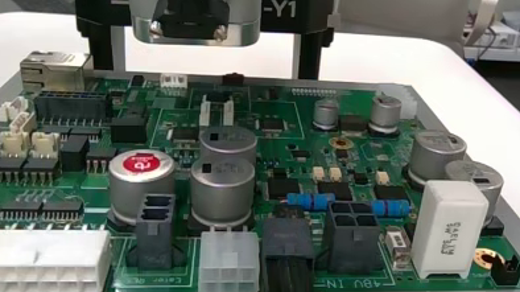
Let me know the length of the white relay block at pixel <449, 223>. [m] Just the number. Answer: 0.024
Looking at this photo, what's the depth of the green circuit board at pixel <293, 109> in m? Just the number. Answer: 0.225
Ignore everything else; how wide is the white relay block at pixel <449, 223> in m? Just the number. Answer: 0.015
